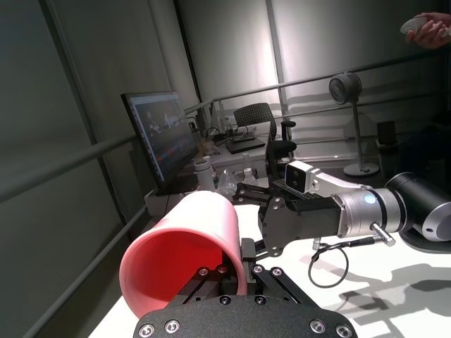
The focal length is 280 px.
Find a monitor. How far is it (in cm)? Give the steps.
Pixel: (158, 137)
Endpoints: (148, 93), (179, 170)
Apparent size = √((179 − 148)² + (170 − 93)²) = 83 px
Physical size ≈ 37.0 cm
Depth = focal length × physical size ÷ apparent size = 280 × 37.0 ÷ 83 = 124.8 cm
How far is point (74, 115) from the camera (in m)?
1.26
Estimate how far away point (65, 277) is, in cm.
103.8
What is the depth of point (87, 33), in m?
1.47
